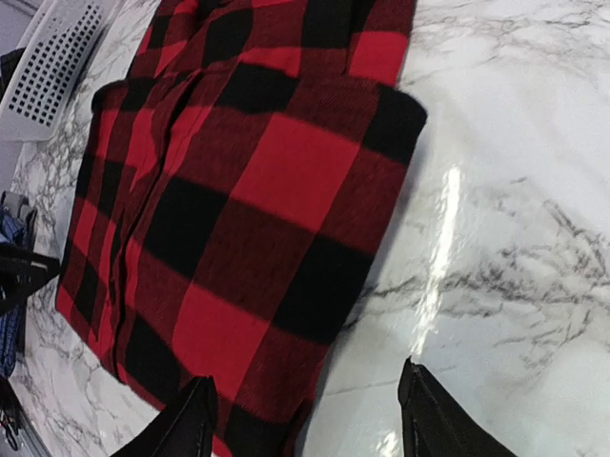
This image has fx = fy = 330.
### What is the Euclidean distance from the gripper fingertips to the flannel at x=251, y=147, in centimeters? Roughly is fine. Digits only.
10

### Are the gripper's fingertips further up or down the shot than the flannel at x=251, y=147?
down

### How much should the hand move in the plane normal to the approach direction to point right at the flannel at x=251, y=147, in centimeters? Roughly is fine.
left 2; up 6

